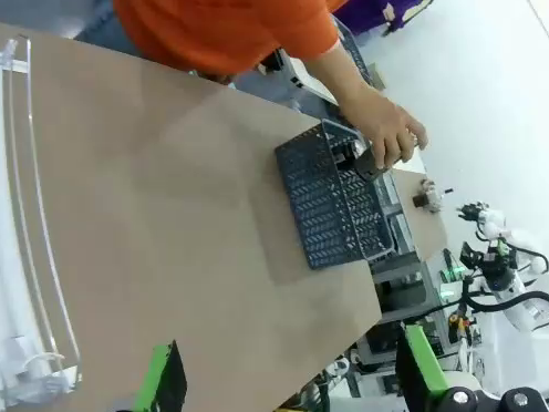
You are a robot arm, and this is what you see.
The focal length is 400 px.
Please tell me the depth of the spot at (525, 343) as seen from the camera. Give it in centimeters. About 232.8 centimeters.
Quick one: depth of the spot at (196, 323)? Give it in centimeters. About 52.2 centimeters.
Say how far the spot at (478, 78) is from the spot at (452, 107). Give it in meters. About 0.438 meters.
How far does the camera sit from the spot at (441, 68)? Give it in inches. About 151.6 inches.
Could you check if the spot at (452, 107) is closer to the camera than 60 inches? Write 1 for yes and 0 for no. 0
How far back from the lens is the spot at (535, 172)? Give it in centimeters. About 335.0 centimeters.
